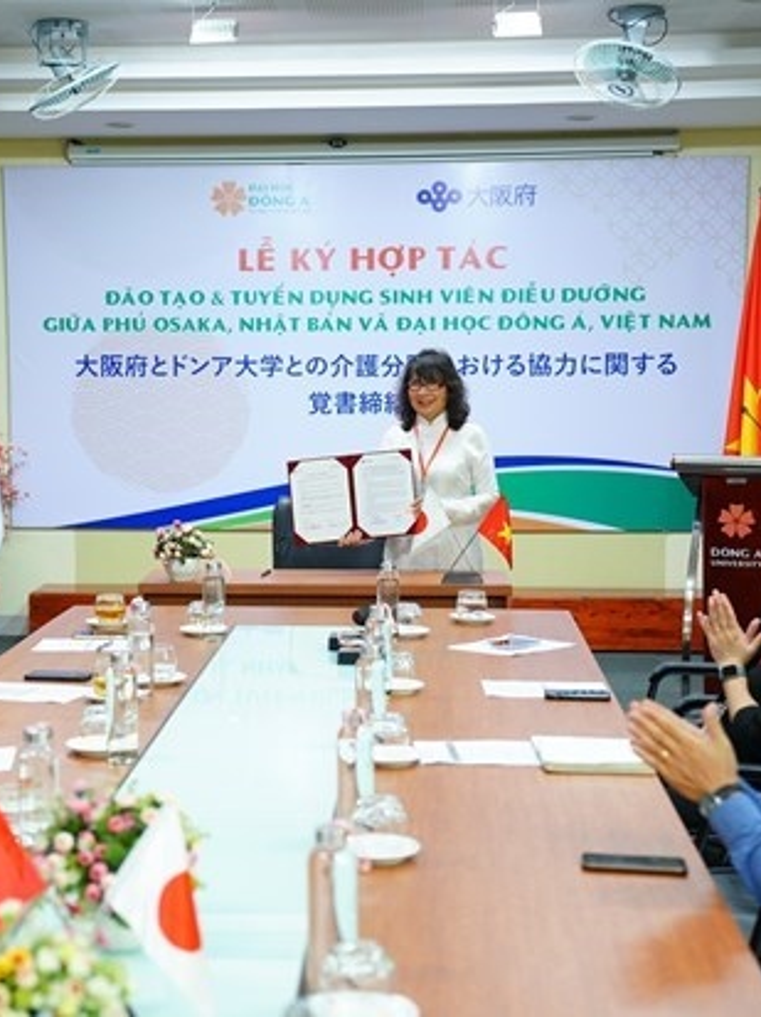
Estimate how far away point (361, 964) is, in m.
1.587
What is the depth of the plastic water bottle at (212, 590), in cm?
423.0
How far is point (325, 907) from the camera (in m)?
1.604
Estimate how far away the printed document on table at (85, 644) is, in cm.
395.7
